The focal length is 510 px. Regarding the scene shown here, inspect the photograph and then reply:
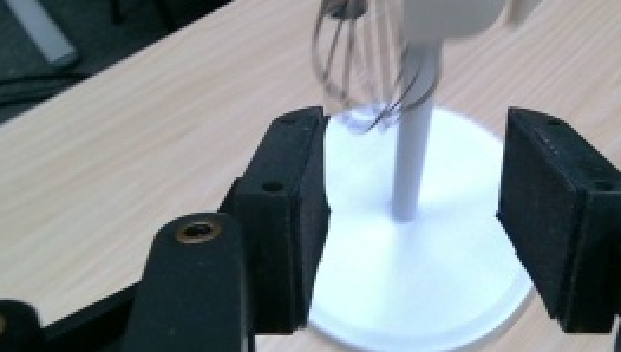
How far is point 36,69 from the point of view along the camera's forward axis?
1.440 meters

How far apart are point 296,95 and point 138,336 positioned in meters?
0.418

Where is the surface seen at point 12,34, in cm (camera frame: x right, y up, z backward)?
(-81.5, 39.5, -152.2)

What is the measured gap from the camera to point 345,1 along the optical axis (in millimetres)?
535

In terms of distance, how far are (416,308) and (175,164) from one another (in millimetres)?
226

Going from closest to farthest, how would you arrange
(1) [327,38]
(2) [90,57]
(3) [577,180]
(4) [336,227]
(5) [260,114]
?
(3) [577,180], (4) [336,227], (5) [260,114], (1) [327,38], (2) [90,57]

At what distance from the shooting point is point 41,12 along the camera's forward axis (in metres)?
1.505

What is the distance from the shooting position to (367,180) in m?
0.397

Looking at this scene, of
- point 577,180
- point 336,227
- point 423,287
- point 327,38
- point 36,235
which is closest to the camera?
point 577,180

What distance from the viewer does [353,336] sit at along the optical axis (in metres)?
0.333

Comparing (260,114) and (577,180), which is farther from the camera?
(260,114)

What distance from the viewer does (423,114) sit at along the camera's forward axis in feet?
0.914

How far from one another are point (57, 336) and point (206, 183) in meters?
0.356

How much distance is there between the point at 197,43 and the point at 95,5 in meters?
1.222

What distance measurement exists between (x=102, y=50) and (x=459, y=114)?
126.2 cm

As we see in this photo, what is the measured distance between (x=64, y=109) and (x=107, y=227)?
0.444 ft

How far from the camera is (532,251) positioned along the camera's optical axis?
0.305 ft

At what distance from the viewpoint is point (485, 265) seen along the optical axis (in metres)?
0.350

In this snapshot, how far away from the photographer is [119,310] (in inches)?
2.94

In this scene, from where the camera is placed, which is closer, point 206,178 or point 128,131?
point 206,178

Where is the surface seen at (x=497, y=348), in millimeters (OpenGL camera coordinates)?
(123, -114, -330)

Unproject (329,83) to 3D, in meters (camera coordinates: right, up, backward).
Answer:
(0.018, 0.084, -0.464)

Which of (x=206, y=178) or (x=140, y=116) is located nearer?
(x=206, y=178)
